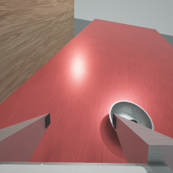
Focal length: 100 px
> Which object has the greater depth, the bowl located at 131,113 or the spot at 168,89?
The spot at 168,89
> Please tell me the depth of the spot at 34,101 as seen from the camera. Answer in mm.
231 millimeters
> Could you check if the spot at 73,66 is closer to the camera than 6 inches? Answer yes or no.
No
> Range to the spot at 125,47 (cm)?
53 centimeters
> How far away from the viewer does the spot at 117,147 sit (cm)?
18 centimeters
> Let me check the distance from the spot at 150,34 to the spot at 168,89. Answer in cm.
69 centimeters
